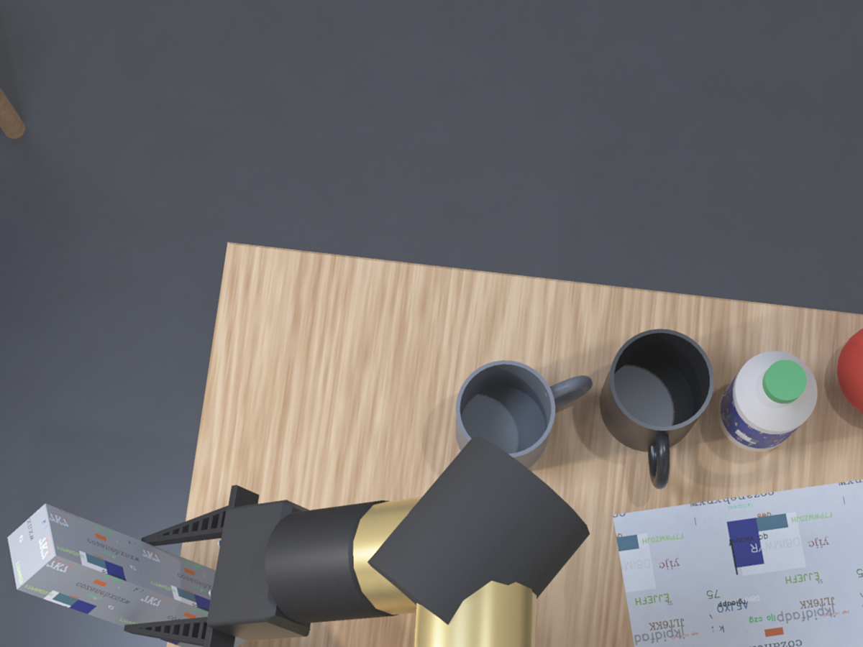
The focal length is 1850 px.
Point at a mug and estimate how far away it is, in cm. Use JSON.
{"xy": [513, 407], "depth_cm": 146.3}
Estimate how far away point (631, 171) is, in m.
2.417
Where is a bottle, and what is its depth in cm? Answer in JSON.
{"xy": [767, 401], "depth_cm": 135.1}
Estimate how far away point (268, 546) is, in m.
1.171
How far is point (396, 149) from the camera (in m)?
2.427
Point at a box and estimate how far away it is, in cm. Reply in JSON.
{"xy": [106, 572], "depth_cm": 124.3}
